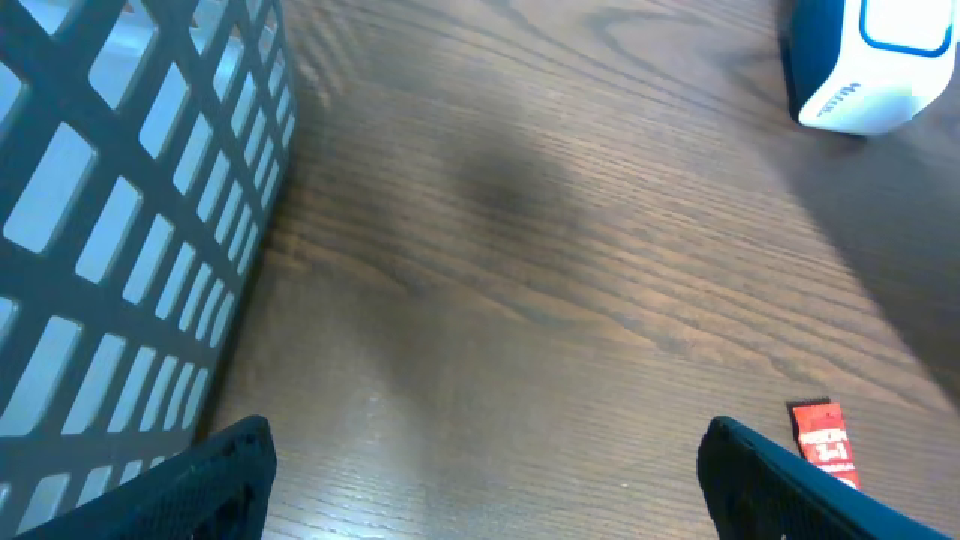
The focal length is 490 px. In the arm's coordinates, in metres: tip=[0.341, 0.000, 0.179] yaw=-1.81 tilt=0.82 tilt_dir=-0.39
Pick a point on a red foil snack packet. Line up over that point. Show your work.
Red foil snack packet: pixel (821, 426)
Where the gripper would land: (425, 447)
Error right in the image ≈ 0.248 m
Error up in the image ≈ 0.014 m
Image right, in the arm's axes = (cos(yaw), sin(yaw)) = (cos(-1.81), sin(-1.81)) = (-0.237, -0.972)
Image up, in the arm's axes = (-sin(yaw), cos(yaw)) = (0.972, -0.237)
Move = error right * image right + error up * image up = 0.248 * (-0.237, -0.972) + 0.014 * (0.972, -0.237) = (-0.045, -0.244) m
New position = tip + move = (0.341, 0.000) + (-0.045, -0.244) = (0.296, -0.244) m
Distance to move = sqrt((-0.045)^2 + (-0.244)^2) = 0.248 m
Lined up before the move (within 0.02 m)? 0.248 >= 0.02, so no
